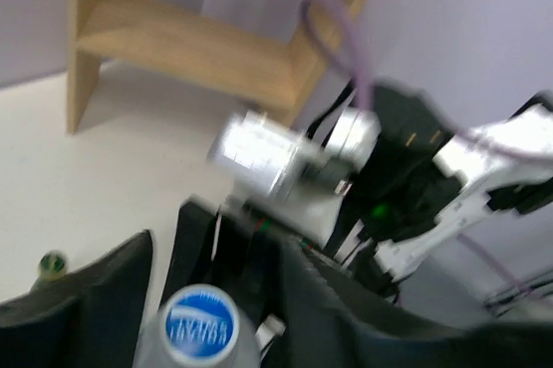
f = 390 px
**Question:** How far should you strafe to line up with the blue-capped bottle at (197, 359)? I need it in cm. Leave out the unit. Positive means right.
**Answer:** -0.6

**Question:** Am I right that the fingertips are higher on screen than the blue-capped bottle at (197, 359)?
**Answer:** yes

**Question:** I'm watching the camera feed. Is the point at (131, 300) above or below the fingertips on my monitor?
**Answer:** below

